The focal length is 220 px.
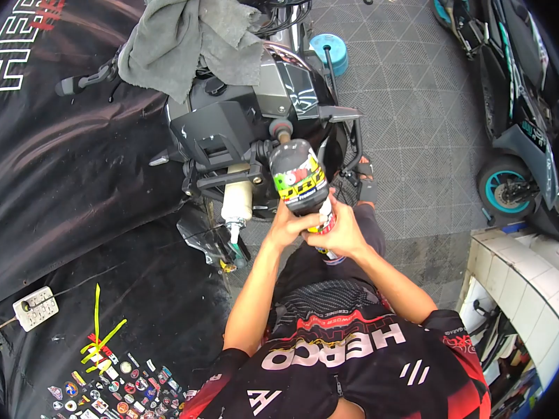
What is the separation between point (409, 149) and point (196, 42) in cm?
133.1

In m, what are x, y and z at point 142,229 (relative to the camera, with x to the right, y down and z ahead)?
(-0.740, 0.109, 0.996)

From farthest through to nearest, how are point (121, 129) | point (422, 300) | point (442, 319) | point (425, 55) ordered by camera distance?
1. point (425, 55)
2. point (121, 129)
3. point (422, 300)
4. point (442, 319)

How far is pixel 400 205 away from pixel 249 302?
4.150 ft

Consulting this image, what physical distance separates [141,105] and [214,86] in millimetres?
896

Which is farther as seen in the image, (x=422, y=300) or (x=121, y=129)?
(x=121, y=129)

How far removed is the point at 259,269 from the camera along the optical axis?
0.39m

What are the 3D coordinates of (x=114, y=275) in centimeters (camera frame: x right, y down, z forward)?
(-81.7, 33.1, 80.4)

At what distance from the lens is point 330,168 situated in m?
0.59

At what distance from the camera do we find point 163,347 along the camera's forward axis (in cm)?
99.3

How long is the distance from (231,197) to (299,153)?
0.19 metres

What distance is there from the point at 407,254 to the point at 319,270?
3.633 feet

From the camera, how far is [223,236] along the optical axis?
155.9 cm

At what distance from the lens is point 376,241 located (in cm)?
62.7

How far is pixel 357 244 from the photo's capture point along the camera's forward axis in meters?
0.37

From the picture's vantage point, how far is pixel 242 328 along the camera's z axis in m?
0.37

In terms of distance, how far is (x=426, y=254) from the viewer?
1.25 metres

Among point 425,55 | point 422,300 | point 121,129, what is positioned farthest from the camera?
point 425,55

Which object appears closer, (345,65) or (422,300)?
(422,300)

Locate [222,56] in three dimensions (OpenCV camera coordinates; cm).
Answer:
(-11.0, -30.9, 34.2)

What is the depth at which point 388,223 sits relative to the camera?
1.31 m

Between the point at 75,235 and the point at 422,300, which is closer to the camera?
the point at 422,300

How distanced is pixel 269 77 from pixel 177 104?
0.22 meters
